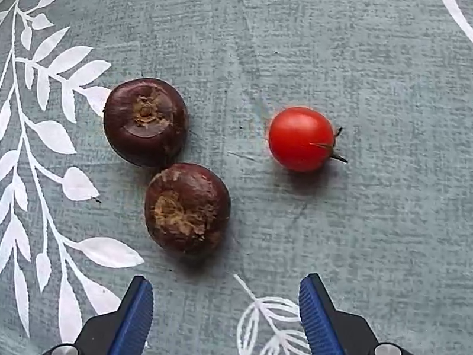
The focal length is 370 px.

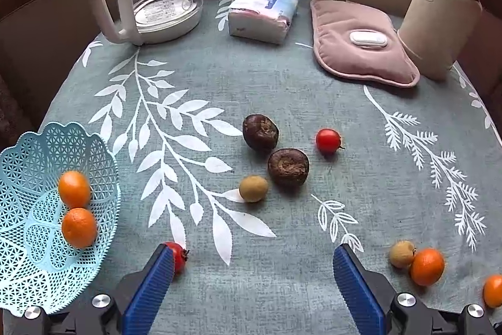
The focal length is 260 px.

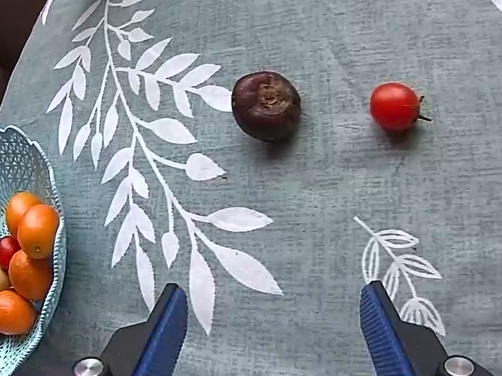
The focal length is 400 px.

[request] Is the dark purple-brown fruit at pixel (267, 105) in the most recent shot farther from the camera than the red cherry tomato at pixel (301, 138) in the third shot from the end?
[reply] yes
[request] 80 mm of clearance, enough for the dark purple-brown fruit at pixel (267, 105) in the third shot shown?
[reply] yes
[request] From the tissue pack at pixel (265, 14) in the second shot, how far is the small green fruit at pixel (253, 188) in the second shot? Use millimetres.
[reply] roughly 275 mm
